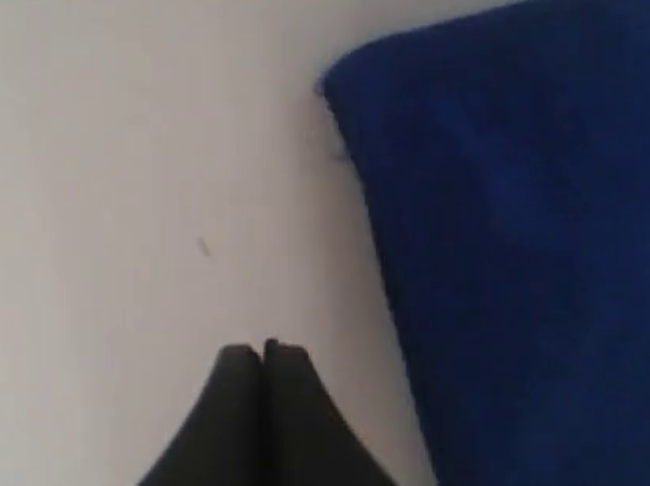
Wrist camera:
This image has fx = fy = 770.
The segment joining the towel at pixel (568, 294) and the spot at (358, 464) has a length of 159 millimetres.
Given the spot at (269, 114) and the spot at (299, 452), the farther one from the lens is the spot at (269, 114).
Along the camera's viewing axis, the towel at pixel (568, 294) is 230 millimetres out.
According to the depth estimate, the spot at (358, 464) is 85 millimetres from the camera.
